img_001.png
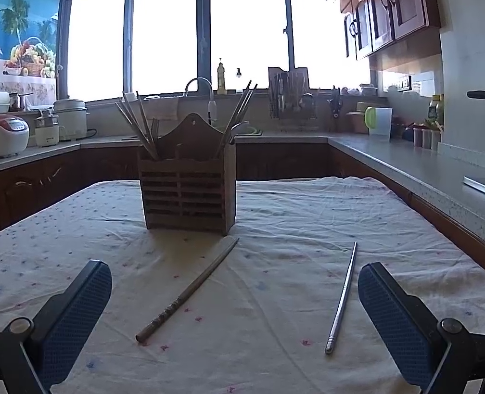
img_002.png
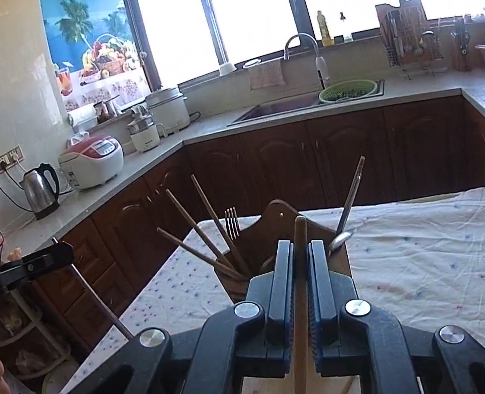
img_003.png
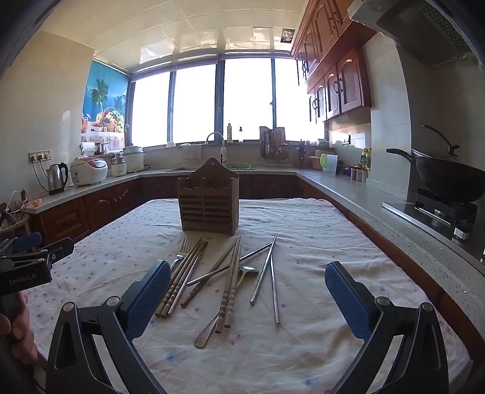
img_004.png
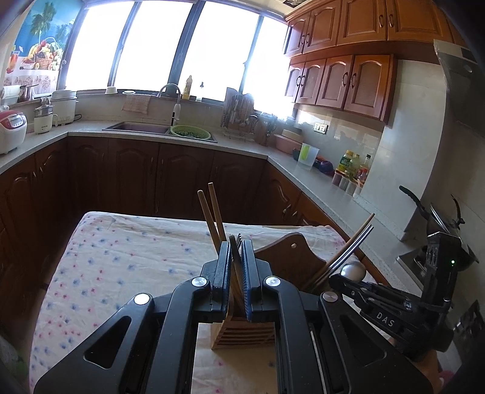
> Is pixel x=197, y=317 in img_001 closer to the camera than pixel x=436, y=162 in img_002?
yep
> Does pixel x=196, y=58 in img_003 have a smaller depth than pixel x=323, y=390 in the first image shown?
nope
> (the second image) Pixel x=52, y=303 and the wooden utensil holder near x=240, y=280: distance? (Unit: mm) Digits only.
996
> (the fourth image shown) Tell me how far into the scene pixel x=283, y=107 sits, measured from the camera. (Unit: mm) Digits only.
1806
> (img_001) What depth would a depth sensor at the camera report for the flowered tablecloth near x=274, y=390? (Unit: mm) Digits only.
177
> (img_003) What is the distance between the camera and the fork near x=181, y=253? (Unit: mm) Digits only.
365
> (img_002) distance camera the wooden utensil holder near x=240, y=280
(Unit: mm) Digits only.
364
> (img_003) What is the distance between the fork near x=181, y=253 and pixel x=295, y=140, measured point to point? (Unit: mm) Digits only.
2024
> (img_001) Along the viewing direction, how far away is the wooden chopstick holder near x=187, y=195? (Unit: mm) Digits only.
454
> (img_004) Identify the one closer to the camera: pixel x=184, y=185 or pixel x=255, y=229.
pixel x=255, y=229
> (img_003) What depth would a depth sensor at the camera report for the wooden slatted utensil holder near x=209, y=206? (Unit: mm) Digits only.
448
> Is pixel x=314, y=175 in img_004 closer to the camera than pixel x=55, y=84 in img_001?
yep
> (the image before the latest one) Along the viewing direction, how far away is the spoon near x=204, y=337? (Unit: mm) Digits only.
175
